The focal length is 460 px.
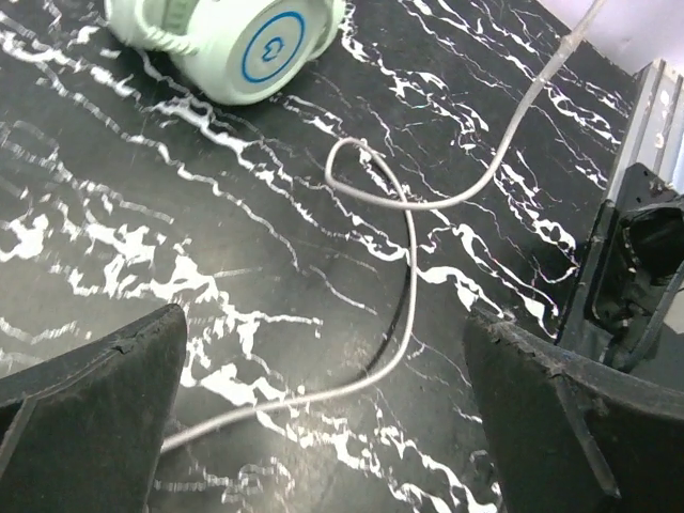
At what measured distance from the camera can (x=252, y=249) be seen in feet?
0.957

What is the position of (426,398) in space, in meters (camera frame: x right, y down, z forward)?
(0.055, 0.092, 0.299)

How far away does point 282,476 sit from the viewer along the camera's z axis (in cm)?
25.0

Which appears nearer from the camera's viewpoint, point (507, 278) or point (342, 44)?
point (507, 278)

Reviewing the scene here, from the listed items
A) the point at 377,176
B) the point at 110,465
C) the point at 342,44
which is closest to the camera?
the point at 110,465

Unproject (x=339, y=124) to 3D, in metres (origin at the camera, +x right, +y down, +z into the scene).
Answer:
(-0.002, -0.101, 0.354)

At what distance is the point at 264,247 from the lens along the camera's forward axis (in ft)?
0.969

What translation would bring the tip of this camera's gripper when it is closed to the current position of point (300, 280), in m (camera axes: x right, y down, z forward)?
(-0.021, -0.004, 0.147)

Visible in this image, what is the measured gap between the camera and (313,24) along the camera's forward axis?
0.297 metres

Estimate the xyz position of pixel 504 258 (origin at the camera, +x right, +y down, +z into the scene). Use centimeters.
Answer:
(12.8, 0.1, 36.6)

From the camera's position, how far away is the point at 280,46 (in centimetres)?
29.1

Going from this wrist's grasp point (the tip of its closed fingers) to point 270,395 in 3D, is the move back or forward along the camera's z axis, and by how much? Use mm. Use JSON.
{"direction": "forward", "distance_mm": 115}

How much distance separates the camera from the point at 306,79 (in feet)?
1.176

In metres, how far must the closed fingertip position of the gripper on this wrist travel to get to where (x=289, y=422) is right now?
0.138

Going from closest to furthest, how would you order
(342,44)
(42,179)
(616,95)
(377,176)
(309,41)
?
(42,179) → (309,41) → (377,176) → (342,44) → (616,95)

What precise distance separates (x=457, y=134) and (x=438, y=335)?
0.180 meters

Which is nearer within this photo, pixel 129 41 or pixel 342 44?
pixel 129 41

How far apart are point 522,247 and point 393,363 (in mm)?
157

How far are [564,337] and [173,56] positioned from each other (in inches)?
13.43

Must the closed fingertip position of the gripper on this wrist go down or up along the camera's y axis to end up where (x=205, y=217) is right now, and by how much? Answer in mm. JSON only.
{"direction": "up", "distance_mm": 44}

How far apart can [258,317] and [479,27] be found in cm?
37.7

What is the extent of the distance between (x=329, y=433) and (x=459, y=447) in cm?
8.8

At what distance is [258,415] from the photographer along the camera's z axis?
257 millimetres

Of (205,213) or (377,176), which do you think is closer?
(205,213)

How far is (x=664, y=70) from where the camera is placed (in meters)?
0.563

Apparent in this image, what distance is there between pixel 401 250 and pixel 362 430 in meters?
0.126

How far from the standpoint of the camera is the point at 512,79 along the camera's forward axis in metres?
0.455
